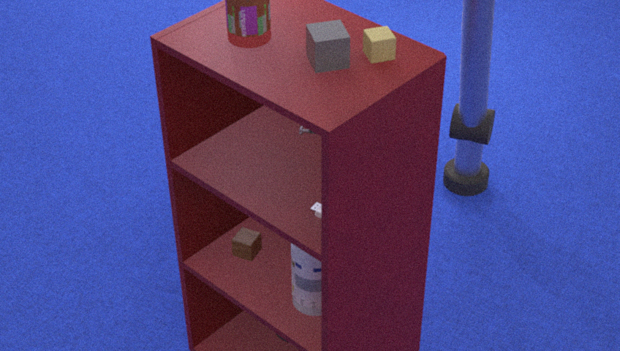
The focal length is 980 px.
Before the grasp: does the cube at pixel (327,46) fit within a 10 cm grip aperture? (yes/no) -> Yes
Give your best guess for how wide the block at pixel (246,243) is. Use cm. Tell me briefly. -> The block at pixel (246,243) measures 5 cm across.
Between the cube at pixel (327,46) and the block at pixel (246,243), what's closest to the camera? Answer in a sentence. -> Of the cube at pixel (327,46) and the block at pixel (246,243), nearest the camera position is the cube.
